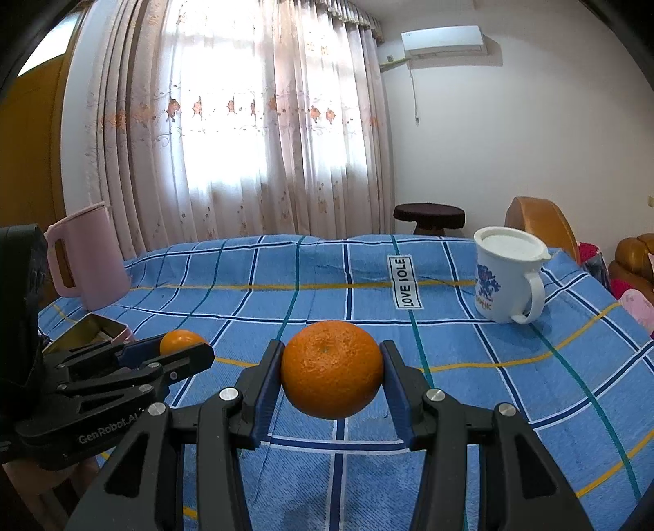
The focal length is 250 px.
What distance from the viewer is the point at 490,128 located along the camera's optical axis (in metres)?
1.55

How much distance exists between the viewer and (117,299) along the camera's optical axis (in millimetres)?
394

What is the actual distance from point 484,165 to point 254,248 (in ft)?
7.28

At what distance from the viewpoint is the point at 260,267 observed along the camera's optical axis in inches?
15.45

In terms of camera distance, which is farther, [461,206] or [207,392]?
[461,206]

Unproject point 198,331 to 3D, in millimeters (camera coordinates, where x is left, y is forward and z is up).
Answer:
(169, 287, -64)

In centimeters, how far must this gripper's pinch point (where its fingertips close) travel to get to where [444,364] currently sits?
13.8

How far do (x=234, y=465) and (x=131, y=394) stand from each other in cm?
6.6

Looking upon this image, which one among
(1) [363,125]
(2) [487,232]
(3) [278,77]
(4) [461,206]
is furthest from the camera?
(4) [461,206]

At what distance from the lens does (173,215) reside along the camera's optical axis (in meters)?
0.97

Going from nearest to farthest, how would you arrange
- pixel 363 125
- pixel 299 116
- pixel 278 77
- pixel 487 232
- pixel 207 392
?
1. pixel 207 392
2. pixel 487 232
3. pixel 278 77
4. pixel 299 116
5. pixel 363 125

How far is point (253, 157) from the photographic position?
123.3 centimetres

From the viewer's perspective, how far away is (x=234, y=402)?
7.1 centimetres

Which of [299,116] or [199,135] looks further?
[299,116]

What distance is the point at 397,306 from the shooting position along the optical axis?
31.2 cm

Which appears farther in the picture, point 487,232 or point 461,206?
point 461,206

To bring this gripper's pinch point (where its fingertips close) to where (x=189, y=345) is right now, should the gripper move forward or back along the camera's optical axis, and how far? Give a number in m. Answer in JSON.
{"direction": "forward", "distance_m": 0.020}

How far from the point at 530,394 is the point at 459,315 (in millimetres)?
142

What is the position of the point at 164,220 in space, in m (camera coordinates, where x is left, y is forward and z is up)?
(0.753, 0.940, 0.278)

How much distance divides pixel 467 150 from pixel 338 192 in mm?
1269

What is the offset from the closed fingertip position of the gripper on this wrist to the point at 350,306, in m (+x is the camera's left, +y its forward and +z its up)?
(-0.026, 0.188, 0.005)

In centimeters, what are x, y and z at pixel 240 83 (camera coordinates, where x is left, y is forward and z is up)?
(48.8, 99.3, 108.3)

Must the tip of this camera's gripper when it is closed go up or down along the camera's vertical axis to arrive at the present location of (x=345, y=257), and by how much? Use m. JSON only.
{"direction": "up", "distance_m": 0.071}

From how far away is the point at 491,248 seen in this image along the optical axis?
0.23 m

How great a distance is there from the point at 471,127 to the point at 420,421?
8.039 feet

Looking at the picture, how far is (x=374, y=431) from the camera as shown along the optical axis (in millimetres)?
154

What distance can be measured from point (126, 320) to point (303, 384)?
0.40m
